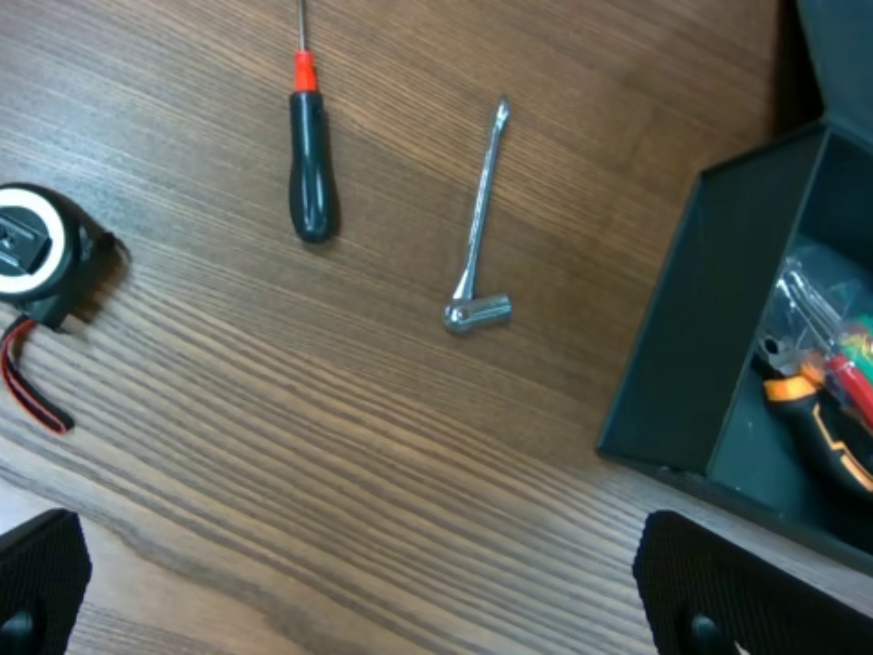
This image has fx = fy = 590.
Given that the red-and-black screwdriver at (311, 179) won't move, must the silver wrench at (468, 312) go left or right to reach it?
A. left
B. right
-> A.
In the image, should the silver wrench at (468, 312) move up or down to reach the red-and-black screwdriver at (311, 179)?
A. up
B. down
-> A.
